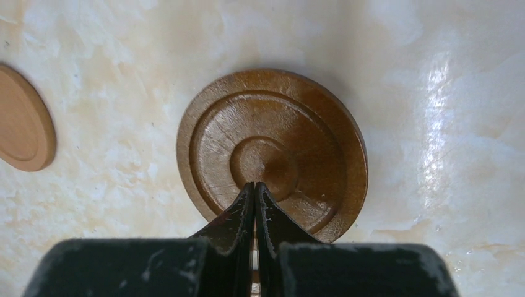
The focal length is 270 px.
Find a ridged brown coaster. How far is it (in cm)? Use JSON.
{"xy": [269, 131], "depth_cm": 13.6}
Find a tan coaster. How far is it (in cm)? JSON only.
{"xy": [28, 139], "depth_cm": 21.7}
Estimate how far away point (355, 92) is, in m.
0.13
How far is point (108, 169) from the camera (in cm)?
20.5
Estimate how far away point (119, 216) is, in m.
0.22
